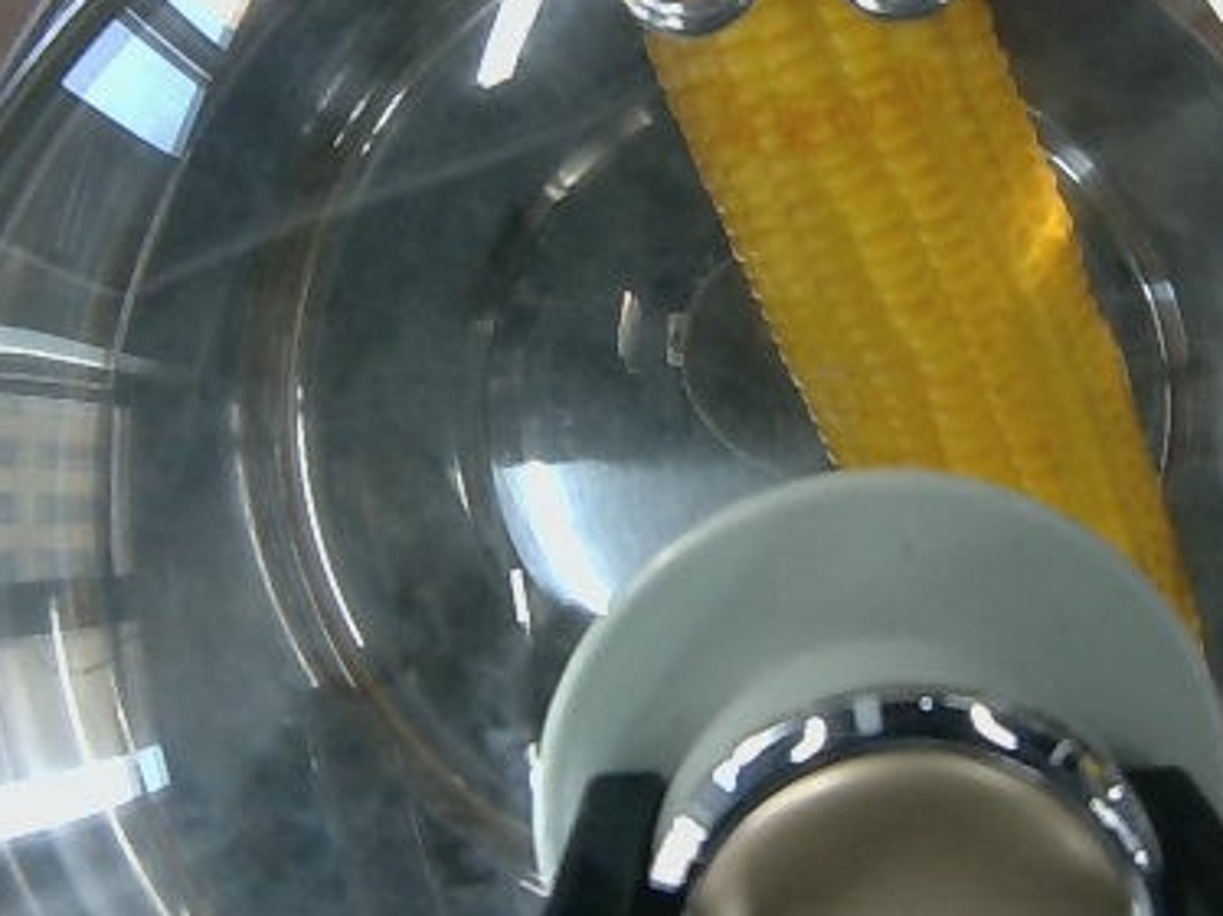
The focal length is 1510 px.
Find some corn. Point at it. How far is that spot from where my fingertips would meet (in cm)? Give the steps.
Where the fingertips would meet: pixel (887, 852), depth ≈ 16.0 cm
Corn: pixel (871, 161), depth ≈ 22.0 cm
Ahead = object depth - fingertip depth = 22.0 - 16.0 = 6.0 cm
Right of the fingertips ≈ 0.2 cm
Down from the fingertips ≈ -7.8 cm
Total distance = sqrt(ahead^2 + right^2 + down^2) = sqrt(6.0^2 + 0.2^2 + (-7.8)^2) = 9.8 cm
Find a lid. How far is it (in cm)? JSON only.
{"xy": [325, 345], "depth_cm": 24.4}
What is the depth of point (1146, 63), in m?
0.258
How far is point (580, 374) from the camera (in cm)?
28.1
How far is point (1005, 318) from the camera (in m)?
0.224
